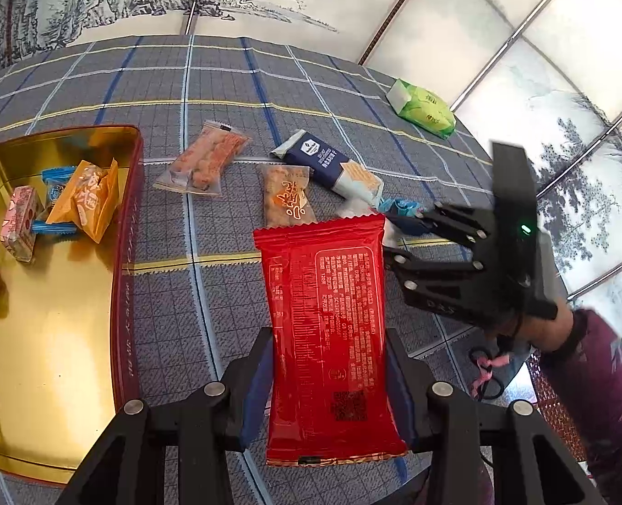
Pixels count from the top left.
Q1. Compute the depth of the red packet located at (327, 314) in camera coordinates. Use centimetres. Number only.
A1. 11.5

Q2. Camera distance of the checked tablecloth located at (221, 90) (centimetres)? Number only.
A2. 31.9

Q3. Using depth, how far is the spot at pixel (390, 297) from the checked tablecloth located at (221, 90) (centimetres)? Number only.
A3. 33.0

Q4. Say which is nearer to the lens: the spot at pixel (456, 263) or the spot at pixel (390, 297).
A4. spot at pixel (456, 263)

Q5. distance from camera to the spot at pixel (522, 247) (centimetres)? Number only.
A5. 13.3

